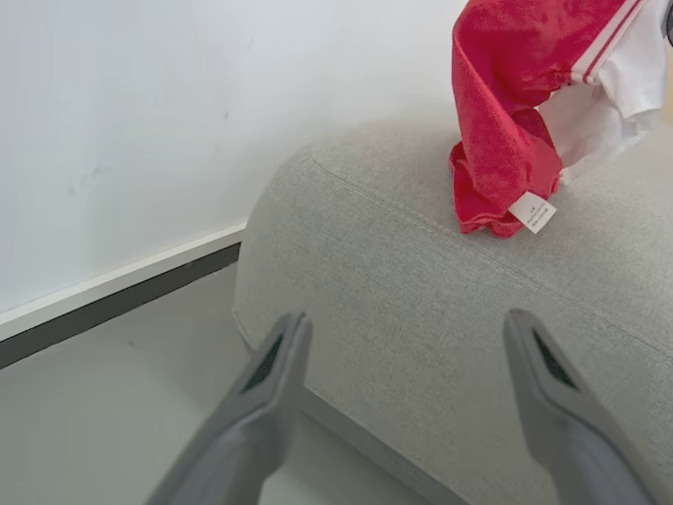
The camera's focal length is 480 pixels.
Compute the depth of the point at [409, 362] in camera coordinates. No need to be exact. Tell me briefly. Roughly 0.40 m from the viewpoint.
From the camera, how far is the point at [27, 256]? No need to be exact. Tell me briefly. It's roughly 0.54 m from the lens.
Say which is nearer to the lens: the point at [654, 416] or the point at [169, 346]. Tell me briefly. The point at [654, 416] is nearer the lens.
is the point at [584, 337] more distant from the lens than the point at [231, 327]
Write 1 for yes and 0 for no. 0
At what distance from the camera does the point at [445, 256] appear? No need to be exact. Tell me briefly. About 0.39 m.
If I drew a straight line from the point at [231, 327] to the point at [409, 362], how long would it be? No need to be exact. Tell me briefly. roughly 0.36 m
